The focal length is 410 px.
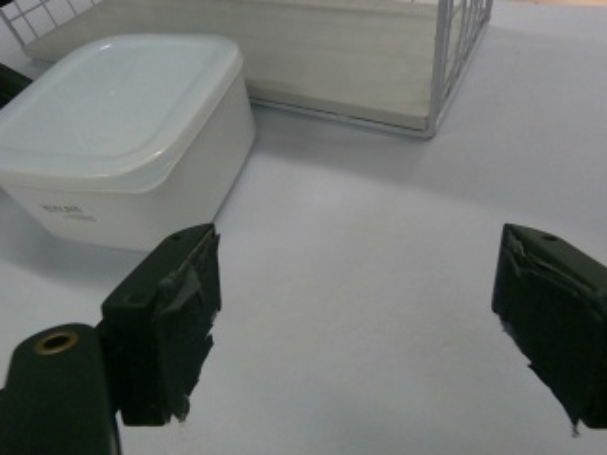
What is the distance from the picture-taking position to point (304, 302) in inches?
7.69

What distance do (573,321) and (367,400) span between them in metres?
0.11

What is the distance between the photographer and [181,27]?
375 mm

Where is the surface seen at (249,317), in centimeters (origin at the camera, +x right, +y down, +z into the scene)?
(-2.5, 4.2, 19.5)

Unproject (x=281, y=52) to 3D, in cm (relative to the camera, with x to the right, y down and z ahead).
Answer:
(-1.7, -13.5, 31.8)

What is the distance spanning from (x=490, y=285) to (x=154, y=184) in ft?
0.51

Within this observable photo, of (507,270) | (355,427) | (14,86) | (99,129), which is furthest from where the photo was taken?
(14,86)

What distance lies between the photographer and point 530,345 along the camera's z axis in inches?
3.29

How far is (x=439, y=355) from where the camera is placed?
170 mm

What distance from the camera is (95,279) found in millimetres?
224

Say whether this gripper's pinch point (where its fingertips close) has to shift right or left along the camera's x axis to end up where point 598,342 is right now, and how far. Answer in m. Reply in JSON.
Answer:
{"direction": "right", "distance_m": 0.034}

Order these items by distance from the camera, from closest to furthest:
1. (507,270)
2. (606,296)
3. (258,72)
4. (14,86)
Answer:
(606,296)
(507,270)
(14,86)
(258,72)

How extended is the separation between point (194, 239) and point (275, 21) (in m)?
0.32

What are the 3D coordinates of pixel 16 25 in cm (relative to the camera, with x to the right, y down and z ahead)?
(-31.6, -22.3, 46.5)

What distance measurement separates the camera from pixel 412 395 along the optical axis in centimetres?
16.2

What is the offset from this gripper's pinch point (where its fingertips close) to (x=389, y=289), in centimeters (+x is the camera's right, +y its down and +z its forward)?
(2.7, 2.3, 8.1)

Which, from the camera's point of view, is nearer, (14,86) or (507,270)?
(507,270)

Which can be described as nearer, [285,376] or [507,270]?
[507,270]

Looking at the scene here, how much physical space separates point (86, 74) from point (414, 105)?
19.1 centimetres

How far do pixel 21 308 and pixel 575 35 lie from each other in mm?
409

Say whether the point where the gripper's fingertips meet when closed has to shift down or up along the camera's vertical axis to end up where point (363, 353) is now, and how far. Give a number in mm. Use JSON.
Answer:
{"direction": "down", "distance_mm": 48}

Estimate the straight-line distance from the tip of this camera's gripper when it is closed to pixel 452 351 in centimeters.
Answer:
8.9

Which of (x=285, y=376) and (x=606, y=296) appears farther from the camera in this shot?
(x=285, y=376)

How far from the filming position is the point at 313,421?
6.37 inches

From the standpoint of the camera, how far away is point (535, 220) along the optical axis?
0.20 metres

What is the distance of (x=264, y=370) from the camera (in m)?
0.18

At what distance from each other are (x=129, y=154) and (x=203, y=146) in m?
0.04
